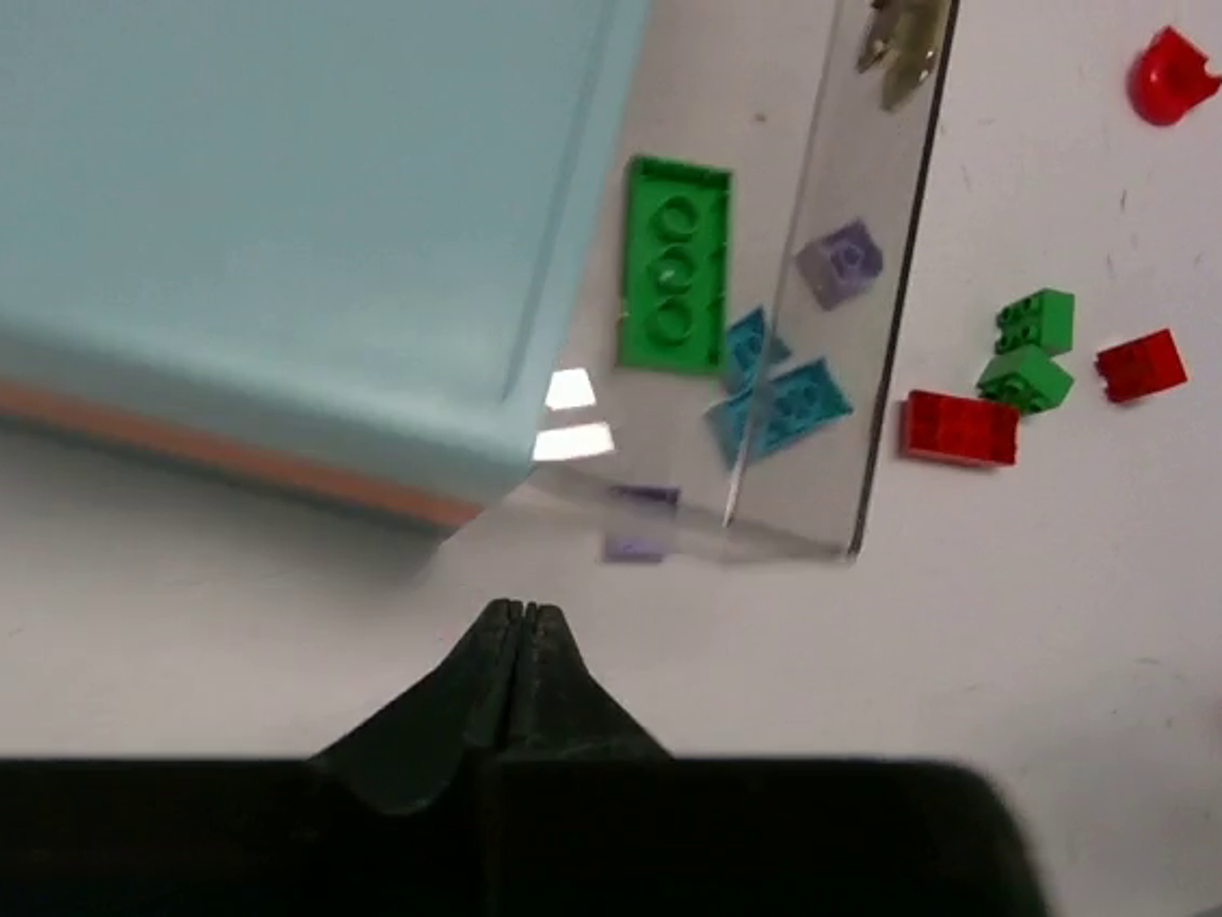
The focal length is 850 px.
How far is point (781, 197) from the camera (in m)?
0.453
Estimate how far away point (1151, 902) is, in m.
0.463
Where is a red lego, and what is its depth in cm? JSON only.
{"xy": [1136, 368], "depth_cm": 46.5}
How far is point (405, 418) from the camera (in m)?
0.169
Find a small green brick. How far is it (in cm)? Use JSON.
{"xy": [1026, 379], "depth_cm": 43.9}
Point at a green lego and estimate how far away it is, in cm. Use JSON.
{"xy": [680, 204], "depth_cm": 25.4}
